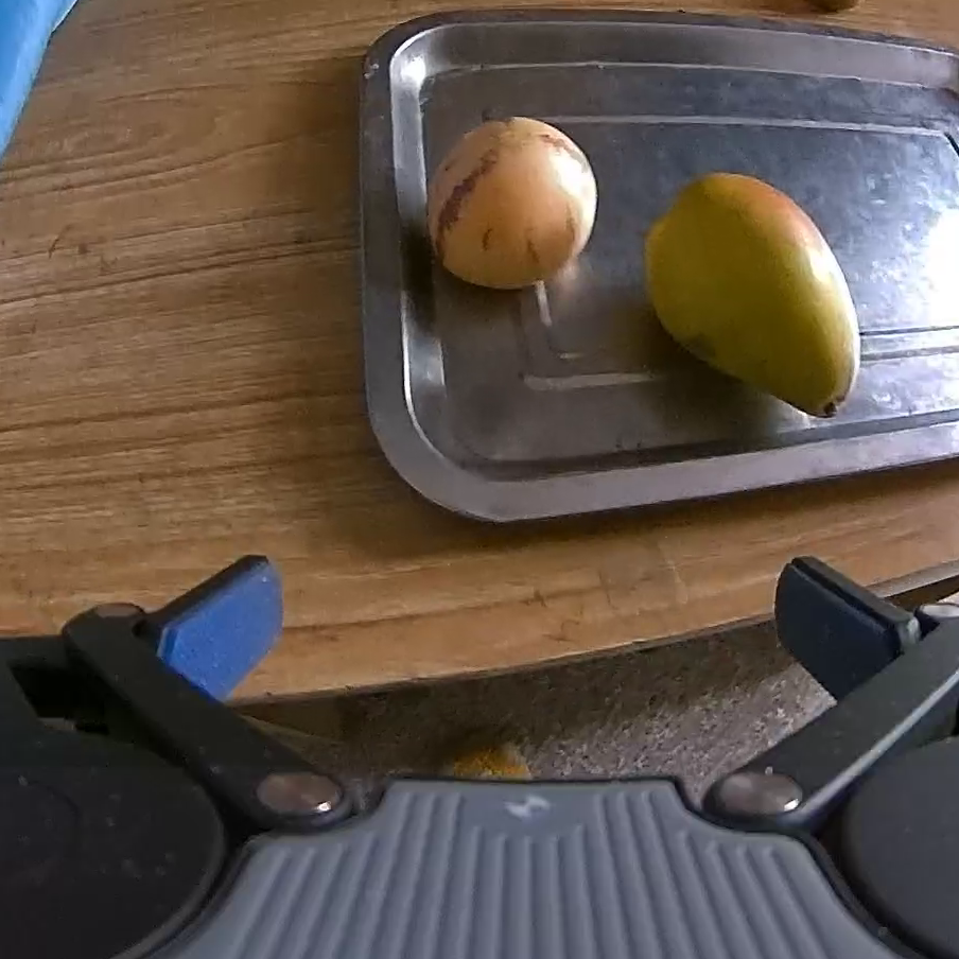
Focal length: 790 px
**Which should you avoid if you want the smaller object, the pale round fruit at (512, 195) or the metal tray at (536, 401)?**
The metal tray.

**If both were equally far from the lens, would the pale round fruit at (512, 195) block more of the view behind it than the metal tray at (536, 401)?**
No.

